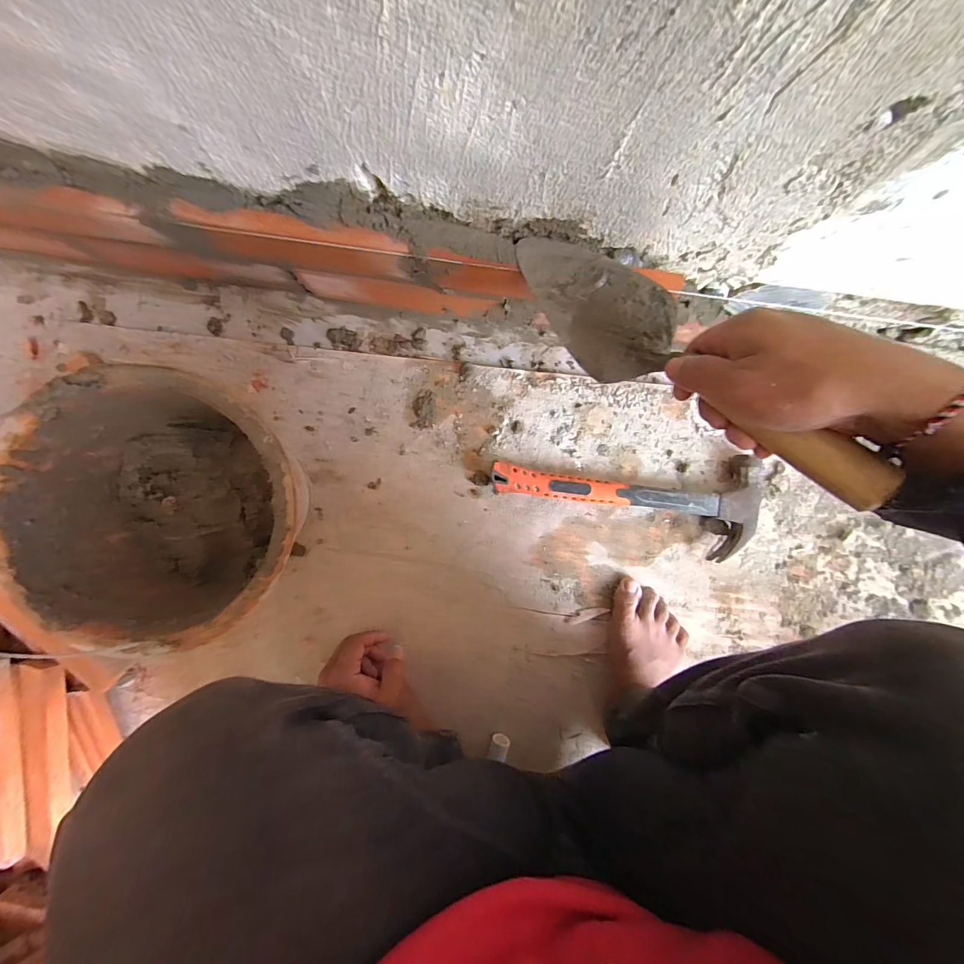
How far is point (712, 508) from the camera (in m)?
0.467
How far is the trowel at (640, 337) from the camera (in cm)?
30.0
